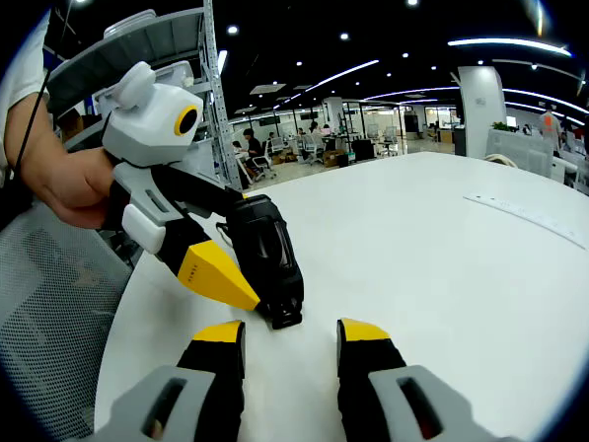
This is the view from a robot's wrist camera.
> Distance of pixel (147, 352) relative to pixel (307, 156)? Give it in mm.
5479
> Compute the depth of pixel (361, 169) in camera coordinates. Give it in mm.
626
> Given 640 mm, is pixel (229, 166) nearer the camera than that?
No.
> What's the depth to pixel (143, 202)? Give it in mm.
99
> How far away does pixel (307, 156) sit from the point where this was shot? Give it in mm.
5275
